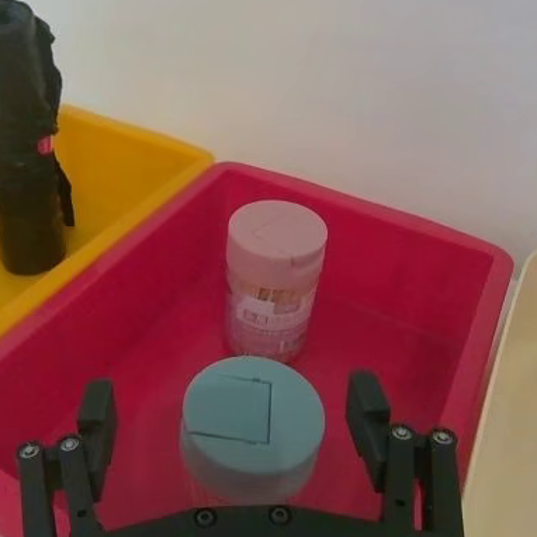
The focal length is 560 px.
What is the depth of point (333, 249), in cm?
34.0
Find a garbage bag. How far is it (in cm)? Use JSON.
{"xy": [11, 82], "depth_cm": 28.1}
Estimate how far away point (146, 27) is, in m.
0.45
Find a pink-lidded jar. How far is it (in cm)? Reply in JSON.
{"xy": [277, 236], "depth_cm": 27.2}
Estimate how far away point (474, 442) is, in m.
0.19
